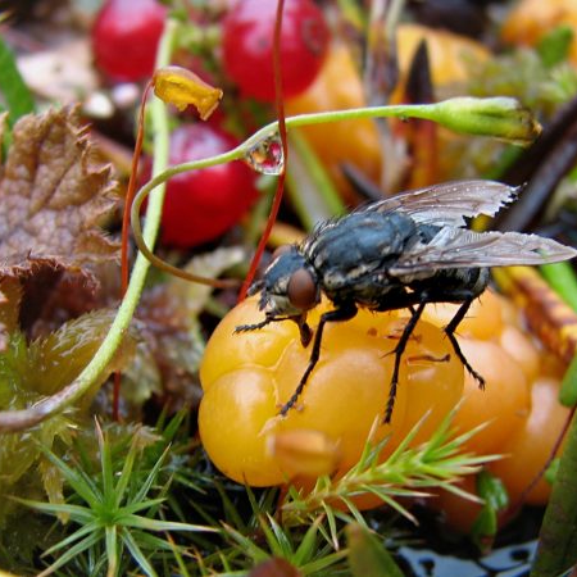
**Question:** The green stem near (131, 295) and the fly near (396, 266): distance? Report lengths in cm. Round it. Reply in plain English.
**Answer:** In the real scene, the green stem near (131, 295) and the fly near (396, 266) are separated by 1 centimetre, point to point.

